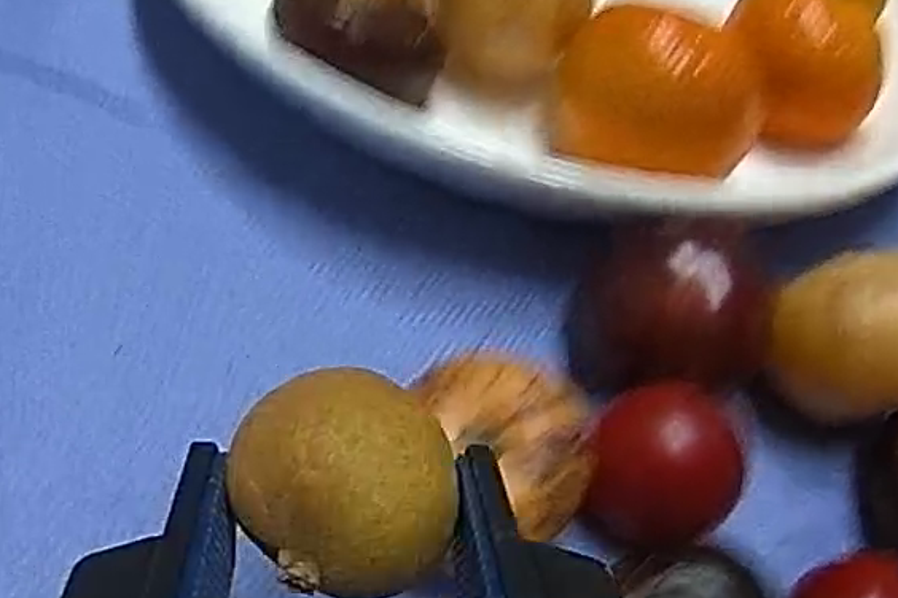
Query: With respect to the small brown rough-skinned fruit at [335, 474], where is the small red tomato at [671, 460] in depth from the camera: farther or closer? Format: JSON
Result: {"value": "farther"}
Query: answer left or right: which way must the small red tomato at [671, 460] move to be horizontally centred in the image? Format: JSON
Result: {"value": "left"}
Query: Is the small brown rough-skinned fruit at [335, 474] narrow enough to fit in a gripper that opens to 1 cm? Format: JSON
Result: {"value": false}
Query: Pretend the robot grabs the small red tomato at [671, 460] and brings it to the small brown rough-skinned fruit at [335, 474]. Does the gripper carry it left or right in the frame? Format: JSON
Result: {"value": "left"}
